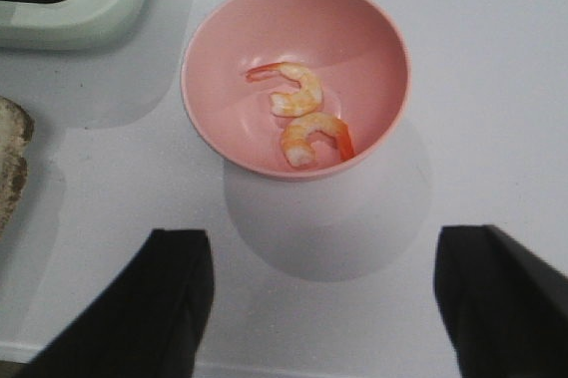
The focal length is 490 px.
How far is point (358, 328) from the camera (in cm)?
28.5
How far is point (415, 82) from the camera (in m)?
0.351
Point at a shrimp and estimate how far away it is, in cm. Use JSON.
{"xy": [297, 103], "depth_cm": 33.1}
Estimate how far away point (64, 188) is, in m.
0.323
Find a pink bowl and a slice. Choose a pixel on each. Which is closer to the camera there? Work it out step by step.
Pink bowl: pixel (314, 23), depth ≈ 33.1 cm
Slice: pixel (15, 125), depth ≈ 29.6 cm
Depths: 29.6 < 33.1
Closer to the camera: slice
